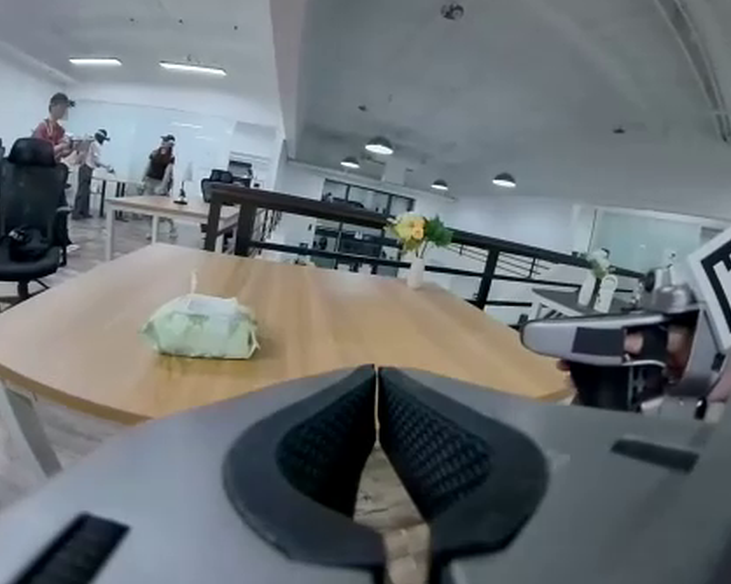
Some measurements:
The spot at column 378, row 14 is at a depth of 2.01 m.
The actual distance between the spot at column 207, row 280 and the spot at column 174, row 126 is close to 5.46 m.
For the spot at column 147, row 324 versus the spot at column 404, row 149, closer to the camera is the spot at column 147, row 324.
